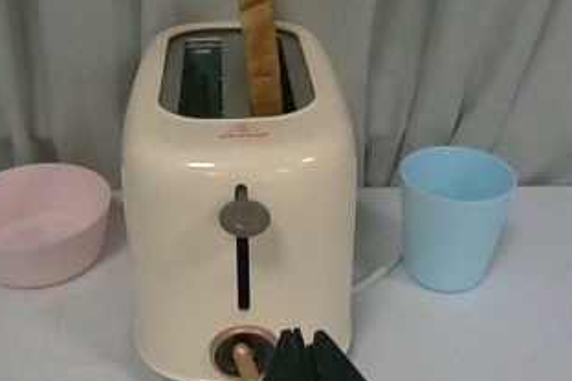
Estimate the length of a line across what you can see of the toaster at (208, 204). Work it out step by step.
Real size ≈ 12.2 cm
Edge pixels: (125, 204), (354, 204)
Size in the image = 354 − 125 = 229 px
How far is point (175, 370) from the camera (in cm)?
42.4
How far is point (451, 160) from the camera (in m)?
0.524
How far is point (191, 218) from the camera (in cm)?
37.1
